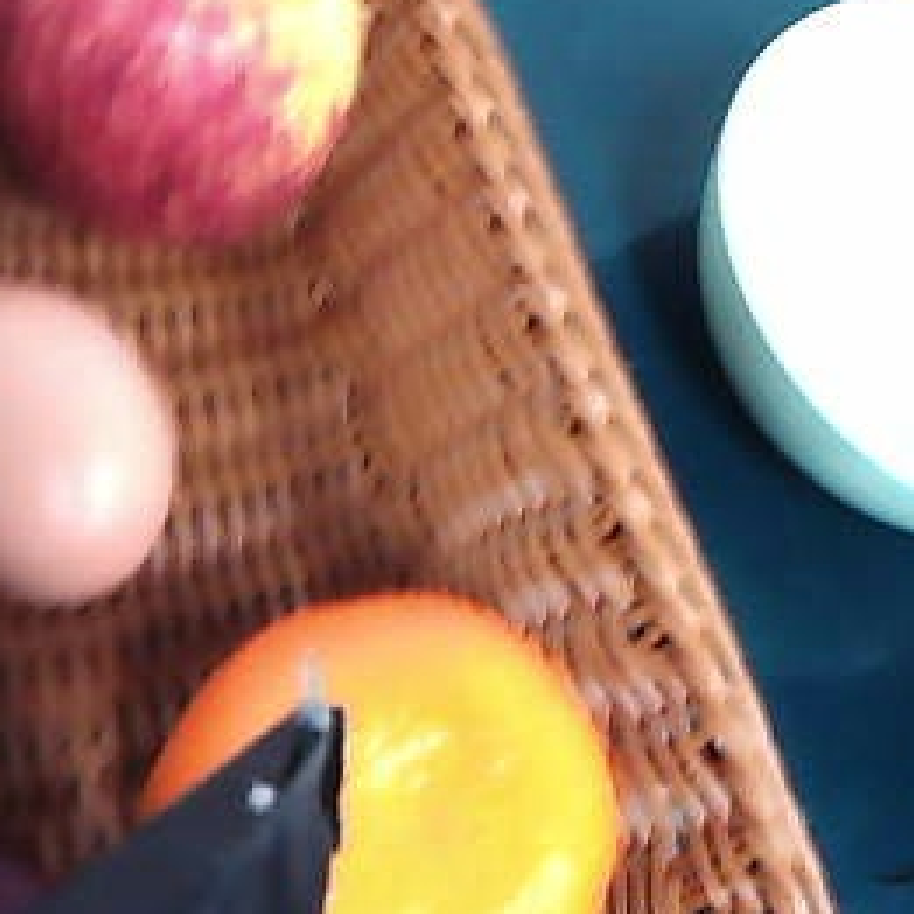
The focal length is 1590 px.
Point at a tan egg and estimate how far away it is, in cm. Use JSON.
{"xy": [36, 439], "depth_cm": 27.1}
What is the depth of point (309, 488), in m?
0.330
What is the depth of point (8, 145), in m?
0.305
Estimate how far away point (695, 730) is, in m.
0.287
